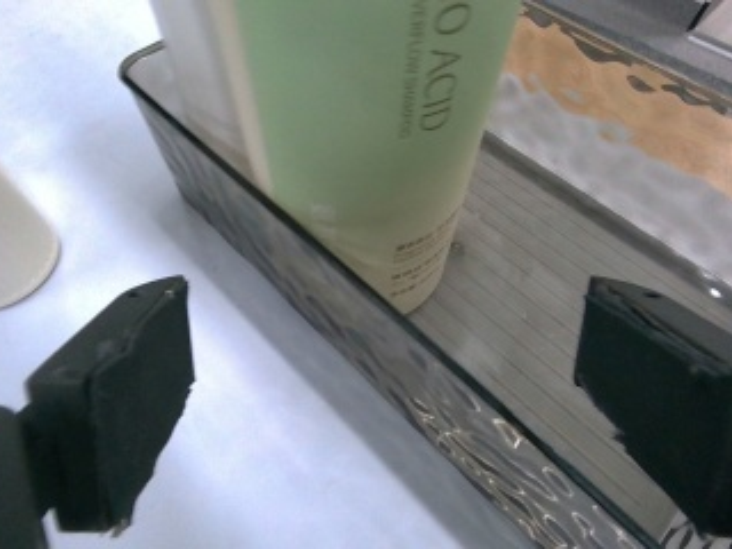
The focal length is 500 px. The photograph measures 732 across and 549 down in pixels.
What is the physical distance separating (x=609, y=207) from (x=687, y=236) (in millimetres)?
36

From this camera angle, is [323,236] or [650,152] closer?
[323,236]

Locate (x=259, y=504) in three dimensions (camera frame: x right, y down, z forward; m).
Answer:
(-0.040, 0.086, 0.183)

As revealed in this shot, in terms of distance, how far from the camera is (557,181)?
0.860ft

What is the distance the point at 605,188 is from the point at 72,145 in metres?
0.288

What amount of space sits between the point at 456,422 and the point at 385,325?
3.9 centimetres

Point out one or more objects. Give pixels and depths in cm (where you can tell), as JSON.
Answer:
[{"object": "tray wall", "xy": [335, 332]}, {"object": "green bottle", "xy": [371, 126], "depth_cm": 11.9}]

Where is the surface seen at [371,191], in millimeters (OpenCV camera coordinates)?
(1, -23, 138)

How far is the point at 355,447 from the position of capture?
0.194 metres

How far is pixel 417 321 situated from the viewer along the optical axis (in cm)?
22.0

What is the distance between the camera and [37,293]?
8.91 inches

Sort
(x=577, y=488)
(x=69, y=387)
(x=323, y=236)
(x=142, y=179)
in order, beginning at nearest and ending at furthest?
(x=69, y=387) → (x=577, y=488) → (x=323, y=236) → (x=142, y=179)

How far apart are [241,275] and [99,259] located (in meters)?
0.072

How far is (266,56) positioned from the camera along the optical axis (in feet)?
0.366

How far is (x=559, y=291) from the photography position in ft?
0.754

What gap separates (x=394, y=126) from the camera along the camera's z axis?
0.119 m

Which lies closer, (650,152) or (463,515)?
(463,515)

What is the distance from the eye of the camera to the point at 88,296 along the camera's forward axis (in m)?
0.226
